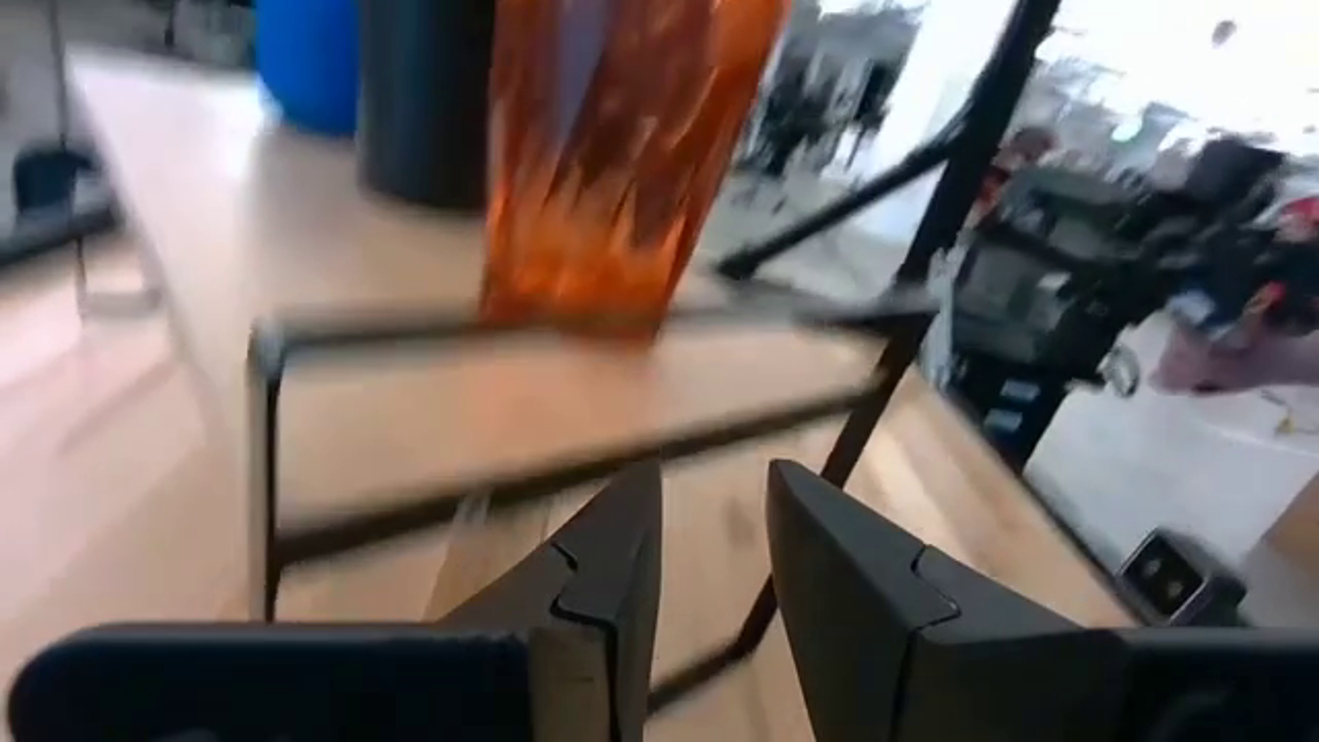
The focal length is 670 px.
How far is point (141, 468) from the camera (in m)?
0.31
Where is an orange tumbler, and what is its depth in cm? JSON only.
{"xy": [625, 75], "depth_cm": 16.3}
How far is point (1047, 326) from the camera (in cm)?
81.6
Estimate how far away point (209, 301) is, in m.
0.16
